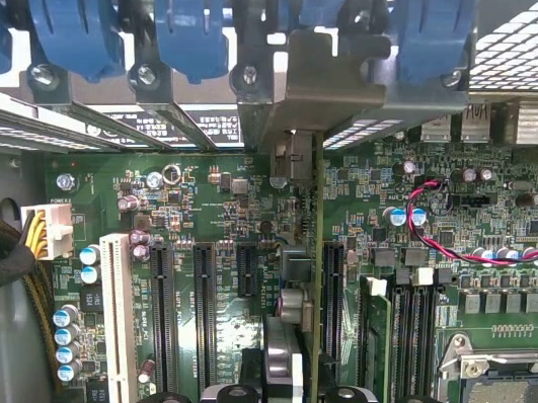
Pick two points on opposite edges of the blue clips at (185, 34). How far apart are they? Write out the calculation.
Real size ≈ 1.1 cm
Edges: (157, 37), (222, 32)
Size in the image = √((222 - 157)² + (37 - 32)²) = 65 px
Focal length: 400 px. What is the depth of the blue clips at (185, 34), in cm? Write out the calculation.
Depth = focal length · real size / size in the image = 400 · 1.1 / 65 = 6.8 cm
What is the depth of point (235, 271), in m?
0.195
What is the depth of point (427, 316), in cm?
19.9
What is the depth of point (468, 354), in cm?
20.3
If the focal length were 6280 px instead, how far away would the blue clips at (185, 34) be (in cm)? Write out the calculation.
Depth = focal length · real size / size in the image = 6280 · 1.1 / 65 = 106.3 cm
